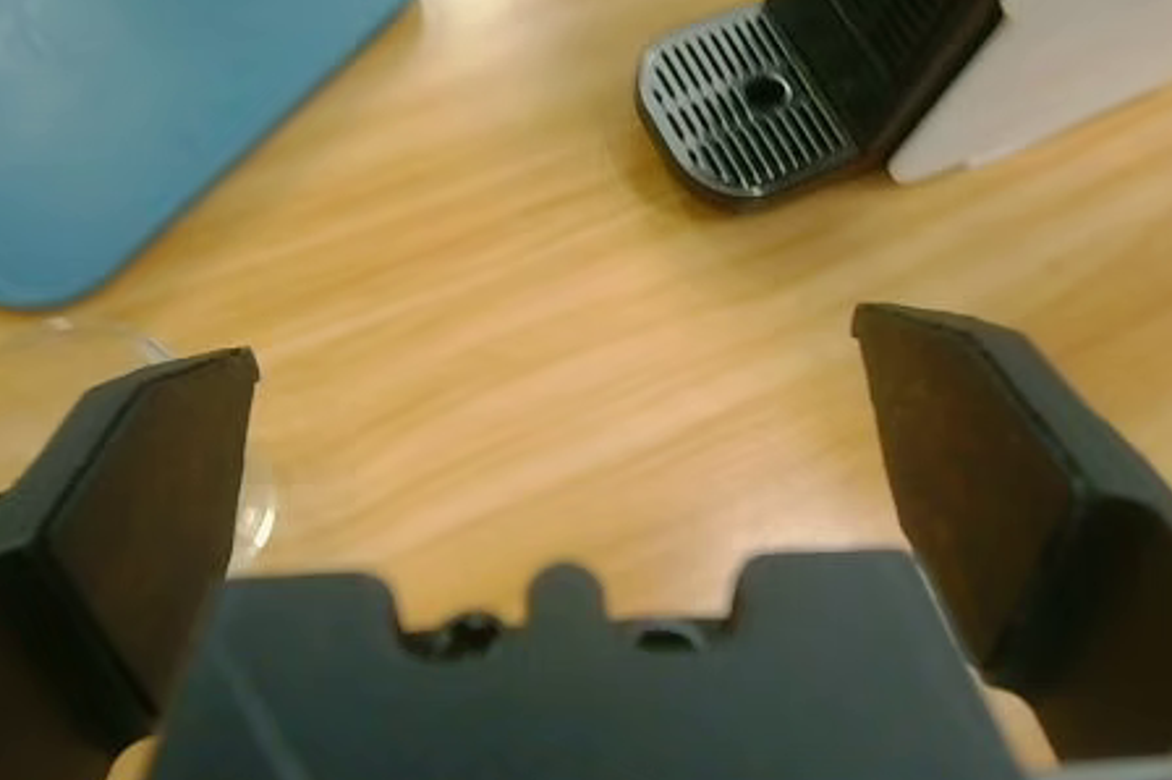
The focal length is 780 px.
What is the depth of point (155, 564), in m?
0.09
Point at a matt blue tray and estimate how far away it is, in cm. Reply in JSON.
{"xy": [61, 71], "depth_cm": 32.3}
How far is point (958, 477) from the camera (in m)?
0.09
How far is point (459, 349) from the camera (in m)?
0.31
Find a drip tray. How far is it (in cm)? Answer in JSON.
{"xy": [736, 111], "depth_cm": 32.3}
